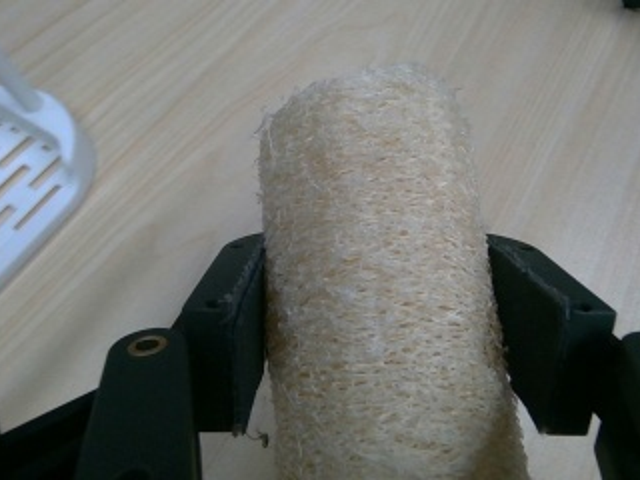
Question: Between the spot at 449,61 and the spot at 231,215, what's closest to the camera?
Answer: The spot at 231,215

Question: Camera-wise, the spot at 475,55 or the spot at 87,279, which is closer?
Answer: The spot at 87,279

Question: Guess how far the spot at 157,249 is from the lens.
Answer: 6.5 inches

Question: distance camera the spot at 23,221
Answer: 6.6 inches

Question: What depth would a depth sensor at the camera report for the spot at 497,145?
Answer: 7.2 inches

